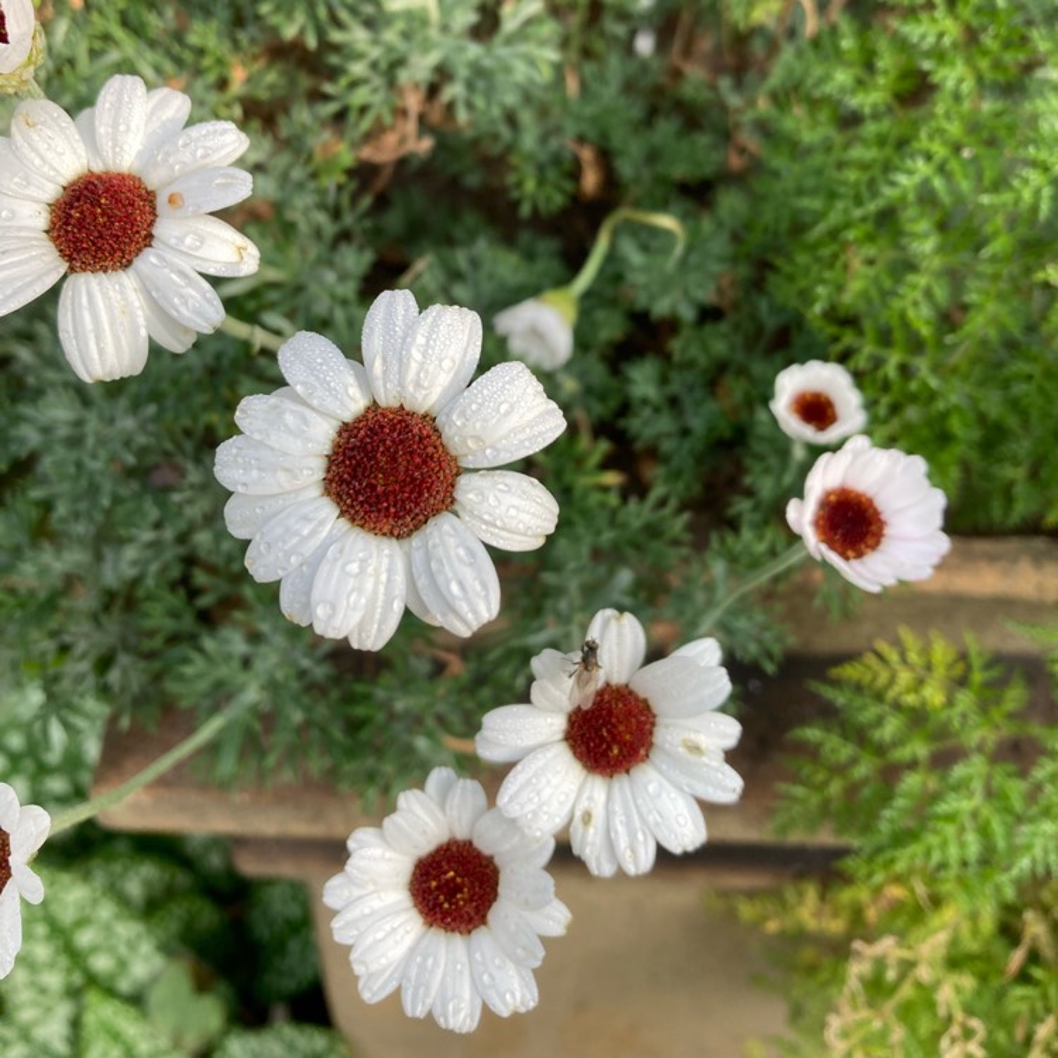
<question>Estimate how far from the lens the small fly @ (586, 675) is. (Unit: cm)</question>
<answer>17.8 cm</answer>
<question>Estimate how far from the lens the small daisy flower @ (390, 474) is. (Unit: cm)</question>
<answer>17.6 cm</answer>
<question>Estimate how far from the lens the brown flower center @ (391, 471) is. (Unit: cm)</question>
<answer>17.6 cm</answer>
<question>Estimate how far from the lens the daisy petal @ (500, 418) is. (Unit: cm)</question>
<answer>17.3 cm</answer>
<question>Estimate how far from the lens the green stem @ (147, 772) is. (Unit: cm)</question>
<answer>19.8 cm</answer>
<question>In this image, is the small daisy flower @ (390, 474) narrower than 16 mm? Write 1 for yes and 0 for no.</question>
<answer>0</answer>
